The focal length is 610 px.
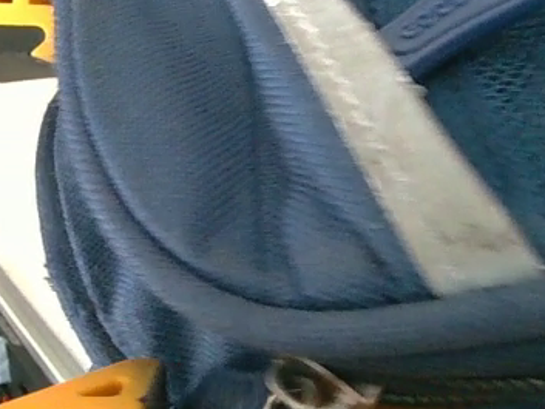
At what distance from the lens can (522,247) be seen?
7.0 centimetres

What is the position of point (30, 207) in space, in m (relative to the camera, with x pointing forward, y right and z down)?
(0.458, -0.188, 0.003)

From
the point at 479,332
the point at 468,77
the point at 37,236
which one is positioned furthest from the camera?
the point at 37,236

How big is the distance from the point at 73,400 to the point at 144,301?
2.0cm

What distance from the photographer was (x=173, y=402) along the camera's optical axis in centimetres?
9.1

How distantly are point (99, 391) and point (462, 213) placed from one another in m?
0.051

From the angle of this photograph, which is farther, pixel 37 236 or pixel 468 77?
pixel 37 236

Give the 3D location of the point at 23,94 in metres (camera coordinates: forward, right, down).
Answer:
(0.481, -0.205, -0.090)

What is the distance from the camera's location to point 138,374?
0.083 meters

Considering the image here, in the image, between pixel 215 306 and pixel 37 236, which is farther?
pixel 37 236

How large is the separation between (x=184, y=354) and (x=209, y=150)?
1.17 inches

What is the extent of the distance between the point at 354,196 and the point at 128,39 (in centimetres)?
4.2

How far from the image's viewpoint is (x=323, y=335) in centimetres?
6.9

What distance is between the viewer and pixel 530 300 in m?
0.065

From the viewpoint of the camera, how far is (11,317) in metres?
0.469

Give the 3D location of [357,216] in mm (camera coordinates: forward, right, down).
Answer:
(74, 10, 1)

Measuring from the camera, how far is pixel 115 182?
78 millimetres

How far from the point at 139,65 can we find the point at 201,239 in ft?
0.095

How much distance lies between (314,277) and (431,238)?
1.4 cm

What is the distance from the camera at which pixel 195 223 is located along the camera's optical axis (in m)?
0.078

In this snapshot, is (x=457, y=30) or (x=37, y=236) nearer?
(x=457, y=30)

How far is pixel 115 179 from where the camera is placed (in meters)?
0.078

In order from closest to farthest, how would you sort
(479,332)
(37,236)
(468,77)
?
(479,332), (468,77), (37,236)
